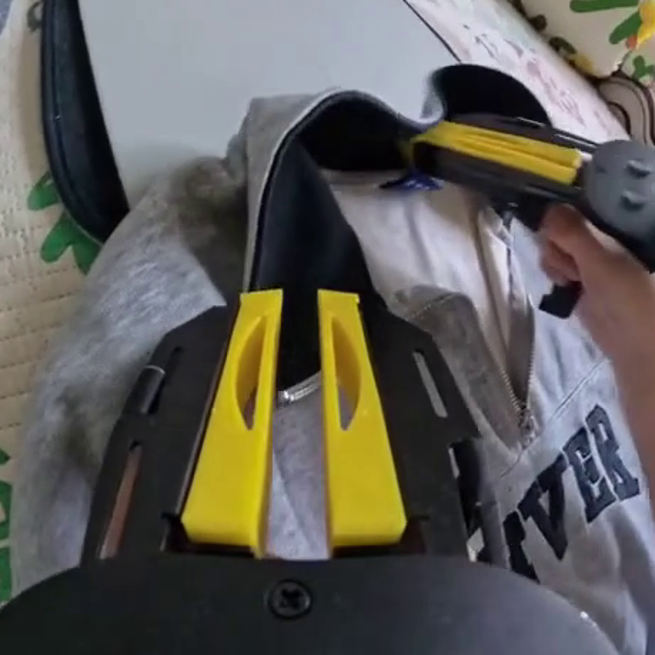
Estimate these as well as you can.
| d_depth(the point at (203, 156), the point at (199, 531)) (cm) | 15.0 |
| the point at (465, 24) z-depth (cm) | 56.2 |
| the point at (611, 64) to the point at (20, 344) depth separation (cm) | 70.2 |
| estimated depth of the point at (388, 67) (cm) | 35.2 |
